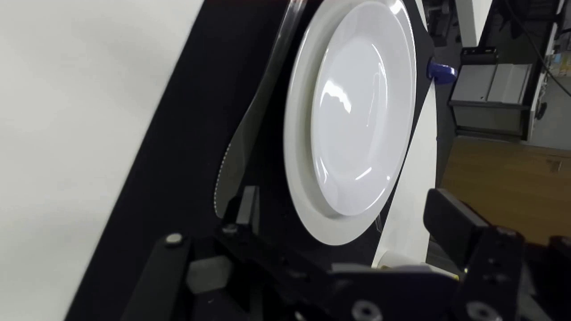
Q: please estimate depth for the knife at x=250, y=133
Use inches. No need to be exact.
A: Roughly 8 in
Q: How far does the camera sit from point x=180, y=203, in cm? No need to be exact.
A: Roughly 18 cm
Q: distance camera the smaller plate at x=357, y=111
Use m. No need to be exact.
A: Roughly 0.29 m
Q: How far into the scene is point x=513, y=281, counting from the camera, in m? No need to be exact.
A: Roughly 0.08 m
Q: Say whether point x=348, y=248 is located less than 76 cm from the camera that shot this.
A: Yes
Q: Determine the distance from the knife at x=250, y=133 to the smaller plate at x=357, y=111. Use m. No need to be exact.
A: Roughly 0.13 m
